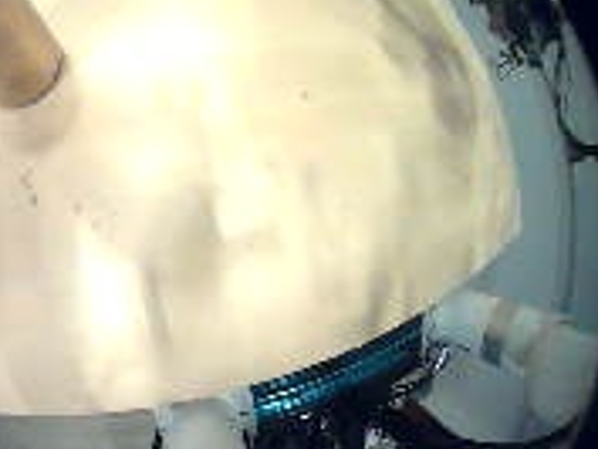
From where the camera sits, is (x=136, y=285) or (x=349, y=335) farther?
(x=349, y=335)

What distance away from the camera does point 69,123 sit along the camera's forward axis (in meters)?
0.173

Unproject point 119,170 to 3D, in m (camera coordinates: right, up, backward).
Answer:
(-0.167, 0.058, -0.201)

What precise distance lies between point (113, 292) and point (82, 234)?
70mm

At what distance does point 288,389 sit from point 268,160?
1.052 ft

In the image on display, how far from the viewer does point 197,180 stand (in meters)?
0.238

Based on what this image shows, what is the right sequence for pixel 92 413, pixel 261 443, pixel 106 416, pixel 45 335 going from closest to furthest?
pixel 45 335 < pixel 92 413 < pixel 261 443 < pixel 106 416

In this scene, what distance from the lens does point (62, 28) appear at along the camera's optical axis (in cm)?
16.0

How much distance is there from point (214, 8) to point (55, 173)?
0.277 metres

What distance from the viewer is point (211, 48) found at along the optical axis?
0.802 feet

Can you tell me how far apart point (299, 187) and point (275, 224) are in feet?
0.159

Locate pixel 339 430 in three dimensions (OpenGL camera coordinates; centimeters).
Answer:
(11.7, -35.7, -40.9)

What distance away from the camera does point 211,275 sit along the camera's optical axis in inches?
9.71

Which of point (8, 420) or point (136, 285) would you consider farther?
point (8, 420)

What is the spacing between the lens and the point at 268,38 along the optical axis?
0.277 meters

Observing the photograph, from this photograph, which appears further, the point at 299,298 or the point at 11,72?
the point at 299,298

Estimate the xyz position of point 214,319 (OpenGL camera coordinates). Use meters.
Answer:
(-0.082, -0.101, -0.250)

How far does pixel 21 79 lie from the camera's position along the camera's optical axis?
113 mm

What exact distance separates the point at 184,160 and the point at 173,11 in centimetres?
19.3

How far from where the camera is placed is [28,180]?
0.151 m

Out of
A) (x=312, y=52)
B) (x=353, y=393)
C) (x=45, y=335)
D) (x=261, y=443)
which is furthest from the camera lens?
(x=353, y=393)

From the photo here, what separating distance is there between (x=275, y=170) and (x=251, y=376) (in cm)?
23.4

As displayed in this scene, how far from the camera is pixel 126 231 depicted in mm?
205
